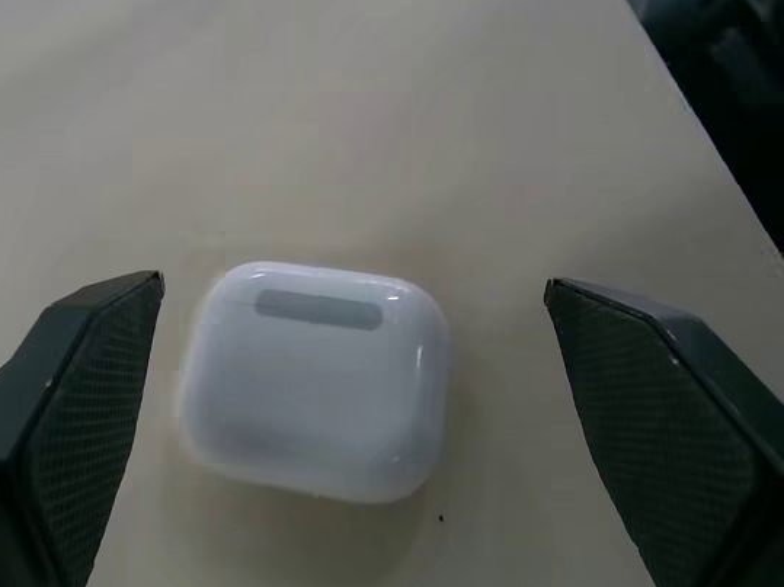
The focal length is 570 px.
the case how wide
I need it in mm. Roughly is fine.
It measures about 57 mm.
